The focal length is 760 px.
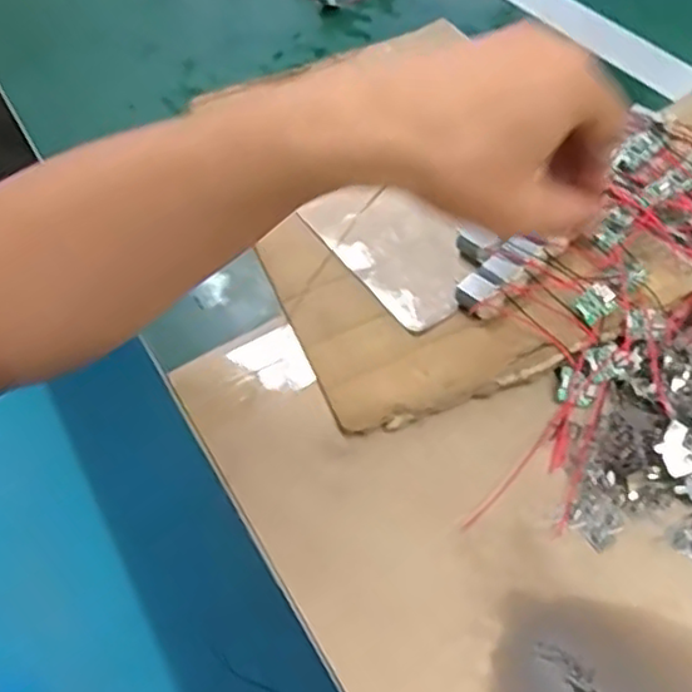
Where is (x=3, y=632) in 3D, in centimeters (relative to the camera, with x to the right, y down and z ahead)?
(-48.5, 40.4, 110.3)

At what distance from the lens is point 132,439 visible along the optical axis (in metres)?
1.08

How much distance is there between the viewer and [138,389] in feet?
3.47

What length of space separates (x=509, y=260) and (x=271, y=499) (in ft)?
0.62

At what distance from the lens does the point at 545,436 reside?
15.17 inches

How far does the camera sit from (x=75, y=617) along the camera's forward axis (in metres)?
1.11

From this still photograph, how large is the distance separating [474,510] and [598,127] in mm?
185

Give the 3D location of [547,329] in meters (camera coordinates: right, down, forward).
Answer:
(0.110, -0.010, 0.414)

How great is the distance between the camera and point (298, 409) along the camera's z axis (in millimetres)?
414

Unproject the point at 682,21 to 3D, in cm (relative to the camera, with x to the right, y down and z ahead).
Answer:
(64.4, -62.1, 143.2)

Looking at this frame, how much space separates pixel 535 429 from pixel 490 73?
7.16 inches

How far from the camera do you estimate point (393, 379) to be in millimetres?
414

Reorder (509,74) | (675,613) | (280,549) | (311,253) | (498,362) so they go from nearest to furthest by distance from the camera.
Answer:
1. (509,74)
2. (675,613)
3. (280,549)
4. (498,362)
5. (311,253)

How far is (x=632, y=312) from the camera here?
0.40 metres

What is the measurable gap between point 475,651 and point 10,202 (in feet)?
0.94

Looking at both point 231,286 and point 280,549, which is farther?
point 231,286

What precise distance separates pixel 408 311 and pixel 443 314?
2.0 cm

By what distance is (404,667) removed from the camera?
0.33 m

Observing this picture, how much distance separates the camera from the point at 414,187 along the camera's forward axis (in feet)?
1.03

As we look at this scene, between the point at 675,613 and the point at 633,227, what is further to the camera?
the point at 633,227

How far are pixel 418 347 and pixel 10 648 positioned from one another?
3.128 ft

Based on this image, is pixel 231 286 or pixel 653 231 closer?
pixel 653 231

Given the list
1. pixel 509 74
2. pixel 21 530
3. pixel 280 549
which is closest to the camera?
pixel 509 74
